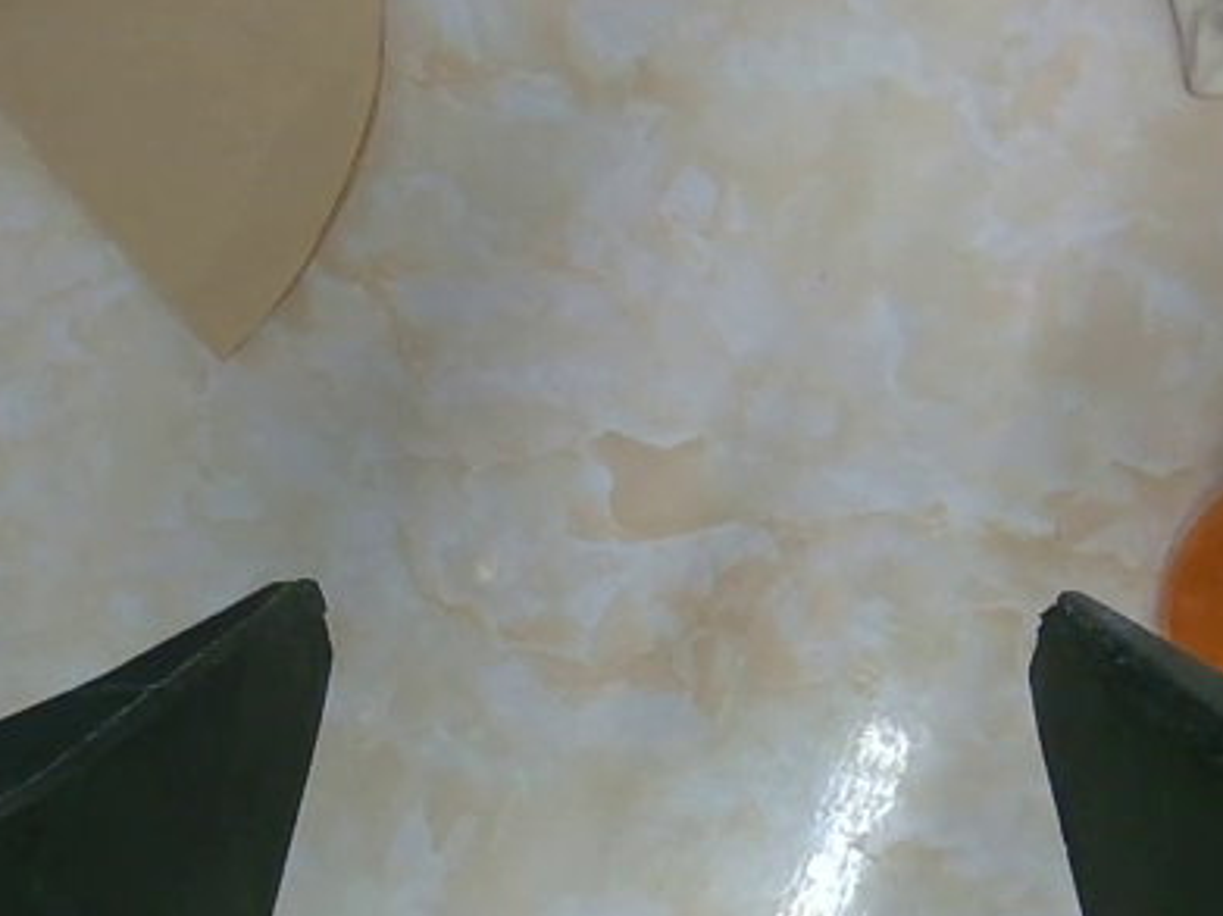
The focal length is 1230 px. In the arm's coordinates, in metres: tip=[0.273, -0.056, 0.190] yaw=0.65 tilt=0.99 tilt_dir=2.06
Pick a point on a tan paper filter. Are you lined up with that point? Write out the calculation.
Tan paper filter: at (170, 29)
Spot straight below the gripper: (525, 604)
Offset right in the picture ≈ -0.092 m
Offset up in the picture ≈ 0.147 m
Picture right, in the arm's axes = (cos(yaw), sin(yaw)) = (cos(0.65), sin(0.65)) = (0.796, 0.605)
Picture up, in the arm's axes = (-sin(yaw), cos(yaw)) = (-0.605, 0.796)
Move = offset right * picture right + offset up * picture up = -0.092 * (0.796, 0.605) + 0.147 * (-0.605, 0.796) = (-0.162, 0.061) m
New position = tip + move = (0.273, -0.056) + (-0.162, 0.061) = (0.111, 0.005) m
Length of the move = sqrt((-0.162)^2 + 0.061^2) = 0.173 m
Lined up (within 0.02 m)? 0.173 >= 0.02, so no
